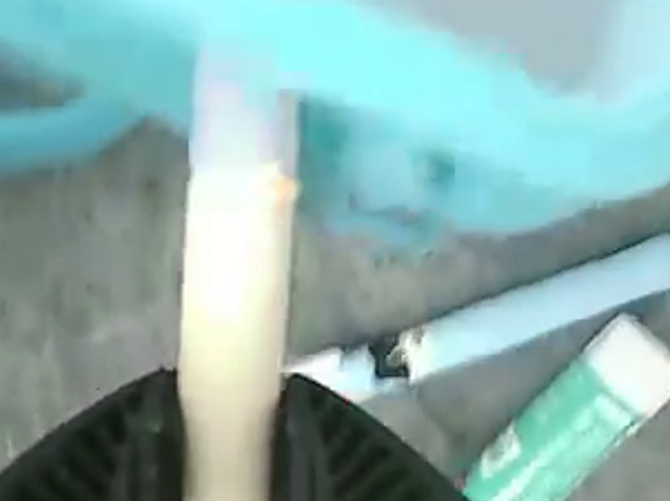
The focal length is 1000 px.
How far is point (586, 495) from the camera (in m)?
0.238
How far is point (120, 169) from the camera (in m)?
0.210
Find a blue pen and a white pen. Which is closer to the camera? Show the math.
Blue pen: pixel (566, 298), depth ≈ 21.6 cm
White pen: pixel (231, 271), depth ≈ 12.8 cm
Compare the depths: 12.8 < 21.6
Closer: white pen
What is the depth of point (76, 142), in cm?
20.7
